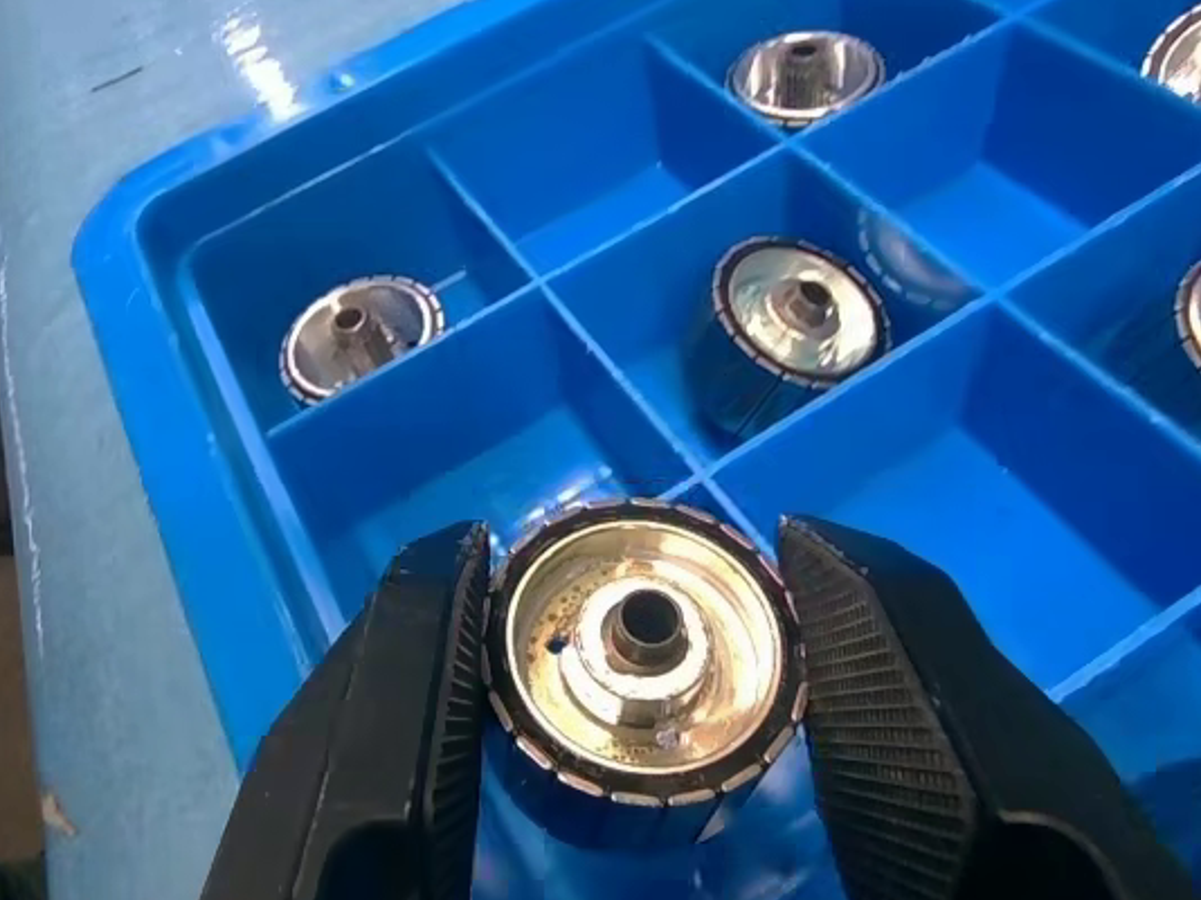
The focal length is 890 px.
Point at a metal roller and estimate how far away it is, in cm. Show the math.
Position in the image: (642, 649)
Endpoints: (621, 503), (667, 844)
Size in the image = sqrt((667 - 621)^2 + (844 - 503)^2) = 344 px
Actual size ≈ 3.6 cm
Depth = focal length * actual size / size in the image = 890 * 3.6 / 344 = 9.3 cm
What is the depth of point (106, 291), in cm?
16.1
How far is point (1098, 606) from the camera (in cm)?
14.8
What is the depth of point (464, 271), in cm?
21.3
